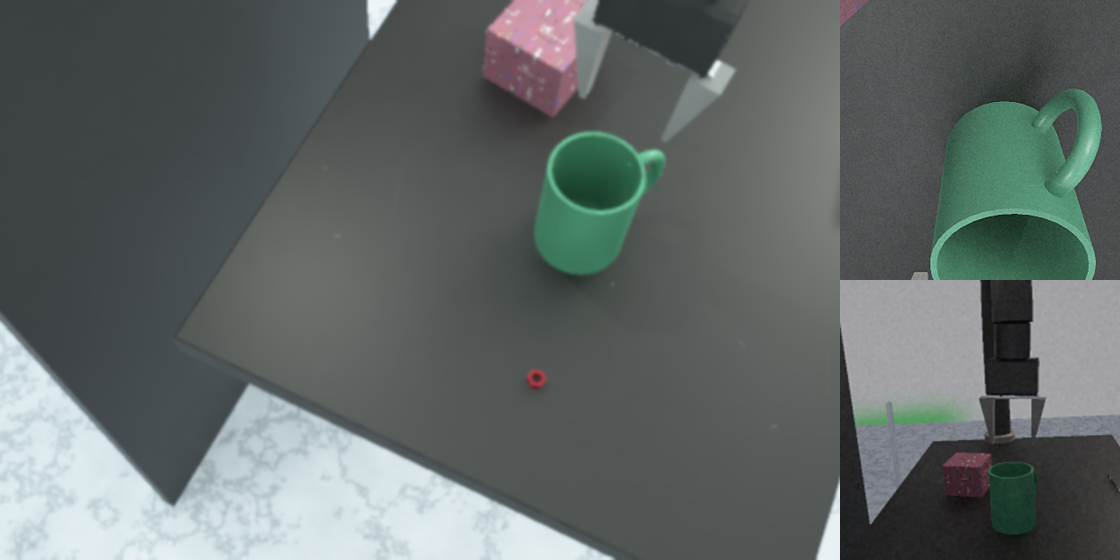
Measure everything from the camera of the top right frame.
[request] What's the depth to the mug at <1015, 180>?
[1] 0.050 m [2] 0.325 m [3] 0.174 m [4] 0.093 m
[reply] [3] 0.174 m
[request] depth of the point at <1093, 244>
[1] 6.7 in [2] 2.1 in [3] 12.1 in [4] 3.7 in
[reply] [3] 12.1 in
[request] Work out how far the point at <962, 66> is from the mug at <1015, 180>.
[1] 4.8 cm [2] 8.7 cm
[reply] [2] 8.7 cm
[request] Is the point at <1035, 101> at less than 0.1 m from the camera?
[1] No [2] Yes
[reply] [1] No
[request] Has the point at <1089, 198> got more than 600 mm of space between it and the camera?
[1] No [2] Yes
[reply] [1] No
